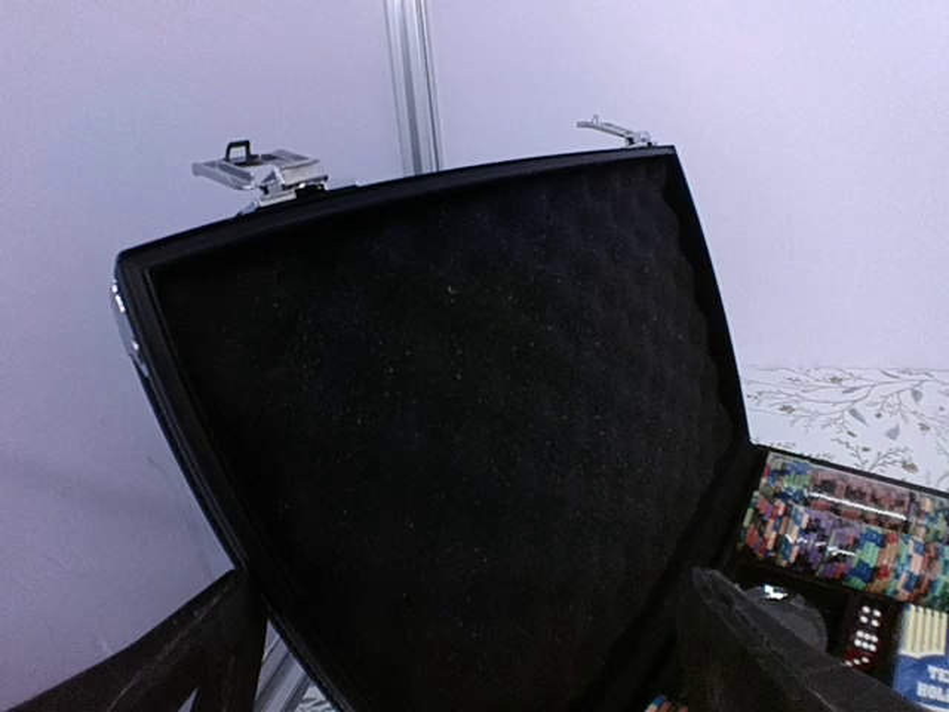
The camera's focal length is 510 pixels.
Question: Please estimate the fingertips' distance from the black case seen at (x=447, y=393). No need to be exact. Say it as you would aloud.
Answer: six centimetres

